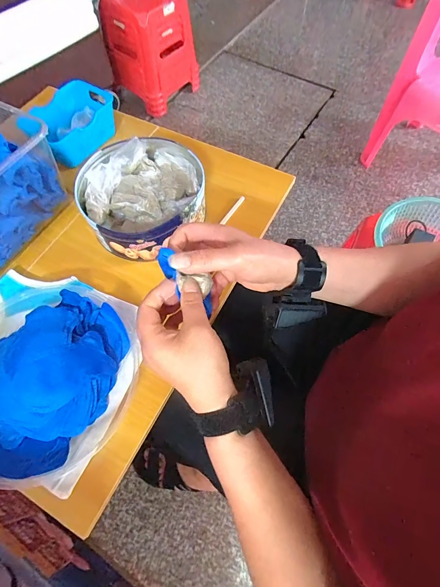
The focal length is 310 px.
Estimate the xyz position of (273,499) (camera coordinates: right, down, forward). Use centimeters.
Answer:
(4.6, 17.9, 27.3)

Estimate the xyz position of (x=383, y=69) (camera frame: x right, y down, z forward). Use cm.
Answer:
(73.3, -100.5, 140.8)

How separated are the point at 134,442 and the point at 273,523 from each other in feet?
0.61

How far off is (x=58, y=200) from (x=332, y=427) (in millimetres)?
503

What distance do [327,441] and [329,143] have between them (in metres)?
1.24

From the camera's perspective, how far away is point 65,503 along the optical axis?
0.35 m

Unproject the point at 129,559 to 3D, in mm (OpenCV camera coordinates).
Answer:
(-205, 602, 710)

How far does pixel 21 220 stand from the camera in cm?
46.3

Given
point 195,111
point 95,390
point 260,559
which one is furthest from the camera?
point 195,111

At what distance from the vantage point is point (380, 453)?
0.24 metres

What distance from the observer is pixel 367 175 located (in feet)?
3.78

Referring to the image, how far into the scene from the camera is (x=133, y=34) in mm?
1056

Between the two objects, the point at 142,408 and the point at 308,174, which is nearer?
the point at 142,408

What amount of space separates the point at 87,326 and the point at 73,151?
12.56 inches

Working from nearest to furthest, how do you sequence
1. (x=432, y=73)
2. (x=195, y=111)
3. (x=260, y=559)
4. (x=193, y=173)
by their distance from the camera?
(x=260, y=559), (x=193, y=173), (x=432, y=73), (x=195, y=111)

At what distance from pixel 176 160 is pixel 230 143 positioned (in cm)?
83.3

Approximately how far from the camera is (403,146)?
1.20 m

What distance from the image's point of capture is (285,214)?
3.638 ft

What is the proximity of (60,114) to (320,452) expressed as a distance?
2.235 ft

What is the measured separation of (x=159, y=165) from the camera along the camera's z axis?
530mm

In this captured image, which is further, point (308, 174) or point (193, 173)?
point (308, 174)

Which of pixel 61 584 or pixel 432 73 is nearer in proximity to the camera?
pixel 61 584

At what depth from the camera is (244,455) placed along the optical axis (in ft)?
0.91
